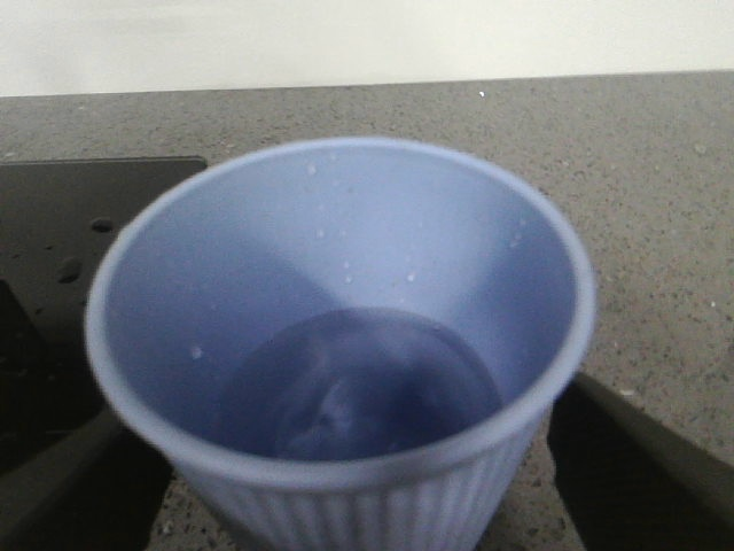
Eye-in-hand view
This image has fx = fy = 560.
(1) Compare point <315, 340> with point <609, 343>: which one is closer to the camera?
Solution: point <315, 340>
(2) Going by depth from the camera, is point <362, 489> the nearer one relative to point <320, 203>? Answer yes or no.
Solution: yes
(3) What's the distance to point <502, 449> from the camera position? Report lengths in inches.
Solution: 3.1 inches
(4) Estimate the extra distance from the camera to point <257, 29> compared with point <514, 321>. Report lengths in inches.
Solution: 10.9 inches
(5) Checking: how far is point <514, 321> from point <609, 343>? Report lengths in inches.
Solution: 4.8 inches
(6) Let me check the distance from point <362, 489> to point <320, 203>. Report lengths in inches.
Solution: 3.0 inches
